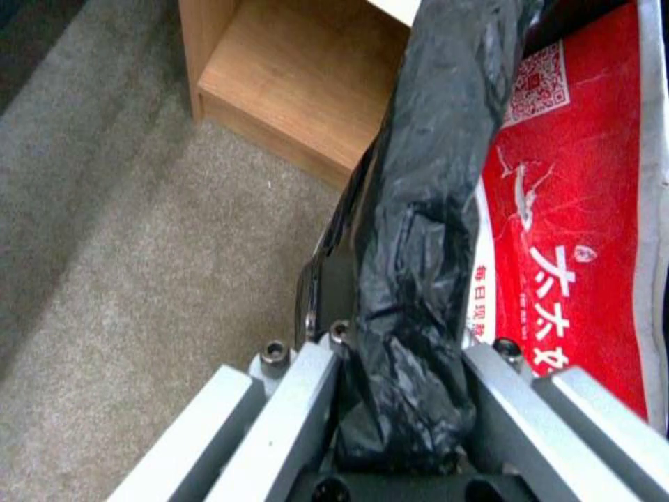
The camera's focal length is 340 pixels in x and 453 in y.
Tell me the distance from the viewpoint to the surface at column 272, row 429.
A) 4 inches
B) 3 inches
B

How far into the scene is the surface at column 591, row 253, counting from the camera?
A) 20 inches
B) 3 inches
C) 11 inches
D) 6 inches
D

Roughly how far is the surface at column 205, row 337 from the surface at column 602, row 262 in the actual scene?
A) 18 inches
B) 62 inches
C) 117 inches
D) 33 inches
A

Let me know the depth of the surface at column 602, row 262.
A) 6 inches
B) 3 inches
A

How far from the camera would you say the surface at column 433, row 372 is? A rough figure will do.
3 inches.

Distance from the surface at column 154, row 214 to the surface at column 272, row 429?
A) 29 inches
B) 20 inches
B

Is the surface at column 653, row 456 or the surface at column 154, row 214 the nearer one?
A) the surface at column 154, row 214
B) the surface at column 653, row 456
B

